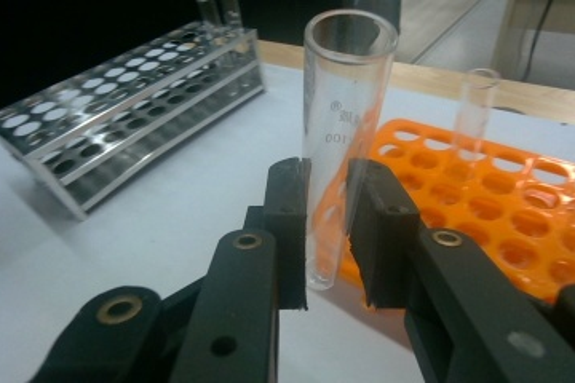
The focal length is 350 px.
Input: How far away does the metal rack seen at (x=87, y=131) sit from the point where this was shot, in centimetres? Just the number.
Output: 29.2
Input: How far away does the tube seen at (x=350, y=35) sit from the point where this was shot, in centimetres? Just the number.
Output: 6.9
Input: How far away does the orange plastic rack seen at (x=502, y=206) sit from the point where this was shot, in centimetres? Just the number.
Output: 18.9
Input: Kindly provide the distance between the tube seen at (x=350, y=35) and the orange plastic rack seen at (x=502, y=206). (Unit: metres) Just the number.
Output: 0.161
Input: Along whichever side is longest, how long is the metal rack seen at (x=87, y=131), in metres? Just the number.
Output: 0.238
